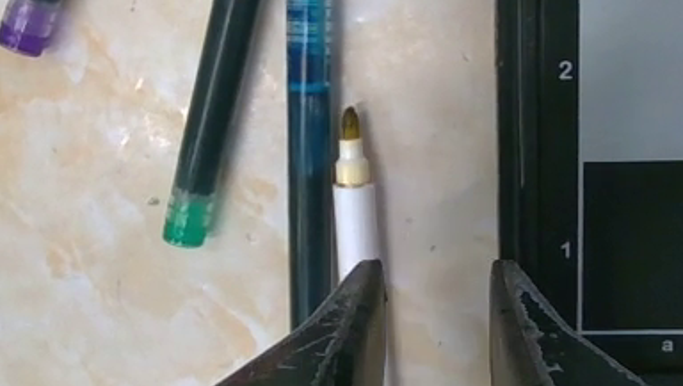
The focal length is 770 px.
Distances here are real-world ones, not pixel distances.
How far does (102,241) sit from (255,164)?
0.04 m

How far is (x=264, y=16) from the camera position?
0.557 ft

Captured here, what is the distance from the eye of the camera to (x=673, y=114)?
0.453 feet

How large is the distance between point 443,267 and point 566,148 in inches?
1.79

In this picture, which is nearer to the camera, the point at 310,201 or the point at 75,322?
the point at 310,201

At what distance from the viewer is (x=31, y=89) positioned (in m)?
0.18

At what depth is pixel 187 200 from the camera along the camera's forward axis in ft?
0.58

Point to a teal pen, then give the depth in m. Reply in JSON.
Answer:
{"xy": [310, 72], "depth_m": 0.164}

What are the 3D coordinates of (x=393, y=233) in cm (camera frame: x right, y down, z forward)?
(1.3, 0.9, 17.6)

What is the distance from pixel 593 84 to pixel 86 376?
0.14 metres

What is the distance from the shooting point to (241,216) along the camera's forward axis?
18.2 cm

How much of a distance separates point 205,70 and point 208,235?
0.04 m

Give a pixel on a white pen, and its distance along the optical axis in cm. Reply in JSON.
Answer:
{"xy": [356, 212], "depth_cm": 17.4}

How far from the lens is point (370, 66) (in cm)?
16.8

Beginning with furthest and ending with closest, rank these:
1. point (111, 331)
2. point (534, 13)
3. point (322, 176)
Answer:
point (111, 331), point (322, 176), point (534, 13)

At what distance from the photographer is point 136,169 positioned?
0.18 meters

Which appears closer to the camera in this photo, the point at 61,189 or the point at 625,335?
the point at 625,335

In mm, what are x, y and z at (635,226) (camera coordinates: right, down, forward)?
(58, 7, 144)

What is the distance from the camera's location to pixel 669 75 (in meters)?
0.14
